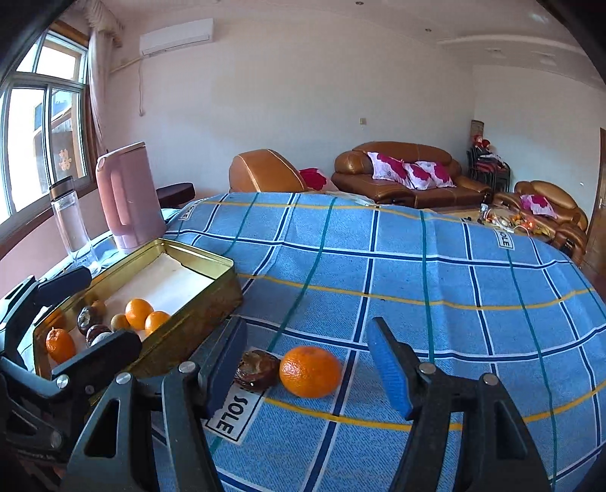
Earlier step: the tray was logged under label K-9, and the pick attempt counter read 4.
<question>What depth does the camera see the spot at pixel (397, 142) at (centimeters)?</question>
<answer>approximately 253.3 cm</answer>
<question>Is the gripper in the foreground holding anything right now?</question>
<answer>No, its jaws are open and not gripping anything.</answer>
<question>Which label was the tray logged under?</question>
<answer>Label K-9</answer>
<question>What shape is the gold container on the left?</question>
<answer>Rectangular, with raised sides</answer>
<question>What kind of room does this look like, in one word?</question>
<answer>Lounge</answer>
